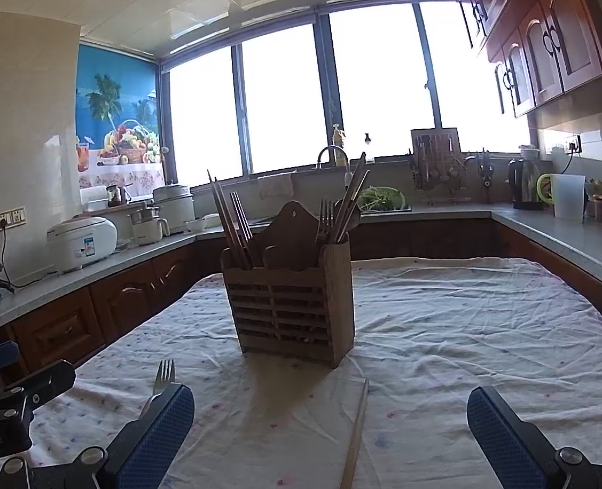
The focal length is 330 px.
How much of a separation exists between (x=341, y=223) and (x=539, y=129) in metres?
2.048

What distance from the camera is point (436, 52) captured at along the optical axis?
1779mm

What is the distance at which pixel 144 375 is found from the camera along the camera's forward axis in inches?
14.94

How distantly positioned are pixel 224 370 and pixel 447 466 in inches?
10.96

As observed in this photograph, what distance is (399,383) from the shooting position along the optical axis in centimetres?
30.3

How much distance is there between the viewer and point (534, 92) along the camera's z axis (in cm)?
105.2

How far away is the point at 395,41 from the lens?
6.089ft

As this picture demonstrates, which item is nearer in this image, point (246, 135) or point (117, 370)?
point (117, 370)

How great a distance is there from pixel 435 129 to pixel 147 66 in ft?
7.248

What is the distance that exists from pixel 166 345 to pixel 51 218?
4.714ft

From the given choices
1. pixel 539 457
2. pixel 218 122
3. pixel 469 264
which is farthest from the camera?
pixel 218 122

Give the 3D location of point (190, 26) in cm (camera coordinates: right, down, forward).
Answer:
(-84.2, -165.1, 197.1)

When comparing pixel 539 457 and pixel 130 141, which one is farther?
pixel 130 141

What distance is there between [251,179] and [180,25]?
1.336 meters

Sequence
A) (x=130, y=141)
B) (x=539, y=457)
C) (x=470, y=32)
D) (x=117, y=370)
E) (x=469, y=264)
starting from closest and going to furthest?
(x=539, y=457), (x=117, y=370), (x=469, y=264), (x=470, y=32), (x=130, y=141)

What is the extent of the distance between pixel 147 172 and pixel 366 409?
7.952 feet

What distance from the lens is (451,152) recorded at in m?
1.565

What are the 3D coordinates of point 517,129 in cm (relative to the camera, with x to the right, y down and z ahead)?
(134.1, -79.2, 168.2)

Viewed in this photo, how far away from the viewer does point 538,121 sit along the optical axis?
1.574 meters

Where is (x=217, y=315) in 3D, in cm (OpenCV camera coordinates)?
(-15.3, 12.5, 57.7)

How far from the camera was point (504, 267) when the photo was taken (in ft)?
1.885

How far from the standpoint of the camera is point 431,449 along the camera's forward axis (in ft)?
0.664

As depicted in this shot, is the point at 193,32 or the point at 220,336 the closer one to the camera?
the point at 220,336
